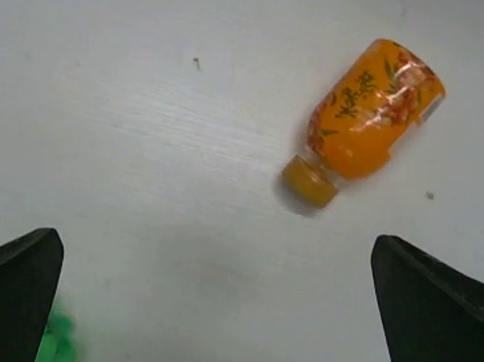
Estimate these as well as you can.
1. Where does the orange bottle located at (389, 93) lie, in cm, relative to the point between the gripper's closed fingertips? Use camera axes x right, y down, z forward.
(10.5, -8.0, 19.0)
